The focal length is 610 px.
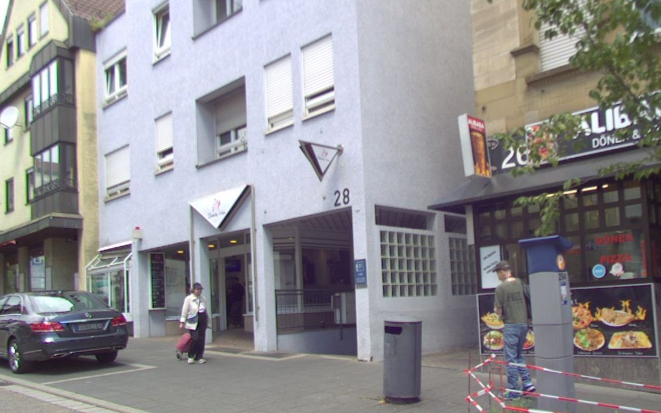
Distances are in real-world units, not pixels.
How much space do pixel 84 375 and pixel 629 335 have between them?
29.8ft

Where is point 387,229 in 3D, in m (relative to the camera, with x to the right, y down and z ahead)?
(1.10, 0.44, 11.56)

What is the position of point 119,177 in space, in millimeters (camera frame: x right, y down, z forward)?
(-6566, -843, 19800)

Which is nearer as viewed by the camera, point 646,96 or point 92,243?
point 646,96

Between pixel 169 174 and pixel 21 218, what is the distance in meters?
11.3

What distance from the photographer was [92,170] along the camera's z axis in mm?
20776

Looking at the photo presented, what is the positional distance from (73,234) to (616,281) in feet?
59.7

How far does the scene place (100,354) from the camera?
11474 mm

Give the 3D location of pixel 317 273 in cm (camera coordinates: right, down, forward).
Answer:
(-43, 237, 2189)

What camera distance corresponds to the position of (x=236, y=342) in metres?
15.3

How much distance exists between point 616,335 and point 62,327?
9165 millimetres

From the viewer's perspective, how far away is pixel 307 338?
1399cm

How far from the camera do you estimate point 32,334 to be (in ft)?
36.1

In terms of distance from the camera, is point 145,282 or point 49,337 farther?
point 145,282

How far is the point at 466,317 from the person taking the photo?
1299cm

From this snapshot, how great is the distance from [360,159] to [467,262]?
12.3 feet

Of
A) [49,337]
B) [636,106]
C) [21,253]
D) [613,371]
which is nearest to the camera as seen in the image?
[636,106]

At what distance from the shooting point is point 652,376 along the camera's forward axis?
24.2 ft

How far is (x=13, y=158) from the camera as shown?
25.4m

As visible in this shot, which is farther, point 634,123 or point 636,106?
point 634,123

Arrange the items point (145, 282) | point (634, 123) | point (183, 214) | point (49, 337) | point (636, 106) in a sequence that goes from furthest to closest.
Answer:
point (145, 282) → point (183, 214) → point (49, 337) → point (634, 123) → point (636, 106)

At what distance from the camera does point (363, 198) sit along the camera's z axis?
1127 centimetres

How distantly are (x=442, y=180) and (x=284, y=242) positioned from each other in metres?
5.11
